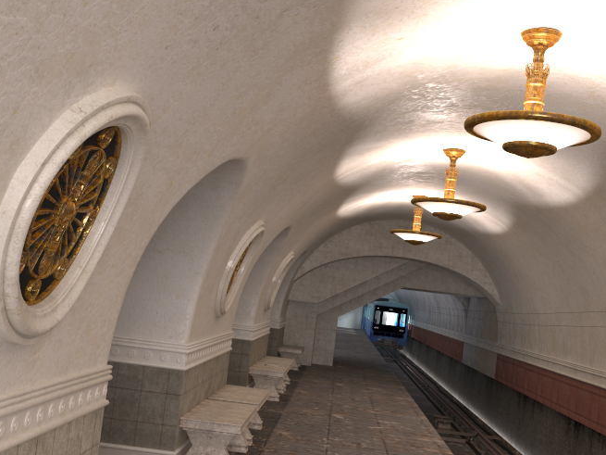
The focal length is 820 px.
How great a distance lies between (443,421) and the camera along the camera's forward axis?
20.1 metres

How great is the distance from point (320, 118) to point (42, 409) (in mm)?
4023

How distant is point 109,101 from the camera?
3.41 meters

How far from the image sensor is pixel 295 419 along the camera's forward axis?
12.1 meters

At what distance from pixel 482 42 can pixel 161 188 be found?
9.62 feet

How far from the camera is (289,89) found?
5879mm

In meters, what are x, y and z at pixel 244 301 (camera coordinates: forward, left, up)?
(13.99, 0.99, -1.26)

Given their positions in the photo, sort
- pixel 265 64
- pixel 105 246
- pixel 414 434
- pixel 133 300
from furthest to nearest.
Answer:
1. pixel 414 434
2. pixel 133 300
3. pixel 265 64
4. pixel 105 246

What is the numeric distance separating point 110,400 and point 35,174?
5.25 meters

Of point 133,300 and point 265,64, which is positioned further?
point 133,300

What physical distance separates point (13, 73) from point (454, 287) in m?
20.8

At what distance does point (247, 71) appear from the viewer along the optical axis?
4.90 m

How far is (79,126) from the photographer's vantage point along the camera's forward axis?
3.30 m

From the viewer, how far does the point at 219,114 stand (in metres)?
5.15

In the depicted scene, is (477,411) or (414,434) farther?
(477,411)

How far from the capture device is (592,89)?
726cm

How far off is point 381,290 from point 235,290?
1315 cm

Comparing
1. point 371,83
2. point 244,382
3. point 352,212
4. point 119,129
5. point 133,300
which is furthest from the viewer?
point 352,212

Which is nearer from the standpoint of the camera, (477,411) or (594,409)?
(594,409)

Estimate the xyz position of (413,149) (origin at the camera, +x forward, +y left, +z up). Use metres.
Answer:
(11.00, -1.48, 1.04)

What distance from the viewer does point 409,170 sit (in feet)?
42.1

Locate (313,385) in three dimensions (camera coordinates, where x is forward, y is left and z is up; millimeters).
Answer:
(17026, -212, -3299)

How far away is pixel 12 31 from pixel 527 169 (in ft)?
30.2
